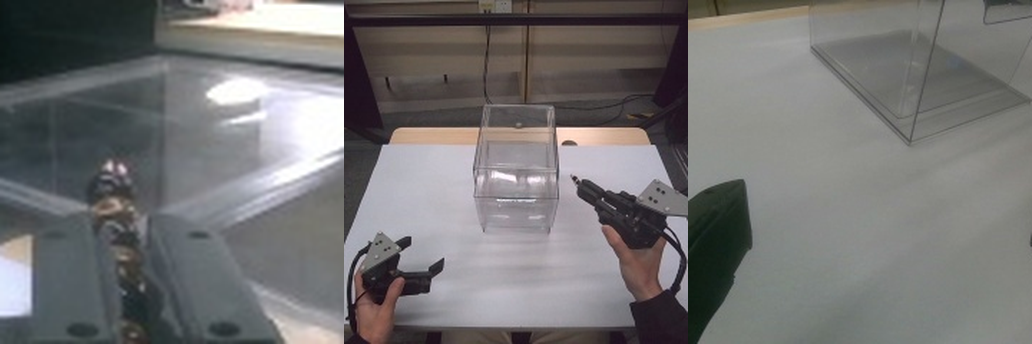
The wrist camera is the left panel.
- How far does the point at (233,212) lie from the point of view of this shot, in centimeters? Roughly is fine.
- About 19 centimeters.
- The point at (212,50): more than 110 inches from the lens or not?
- No.
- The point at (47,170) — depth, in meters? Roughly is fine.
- About 0.21 meters.
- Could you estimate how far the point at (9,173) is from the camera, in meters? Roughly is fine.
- About 0.20 meters.
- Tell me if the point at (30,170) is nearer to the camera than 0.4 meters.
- Yes.
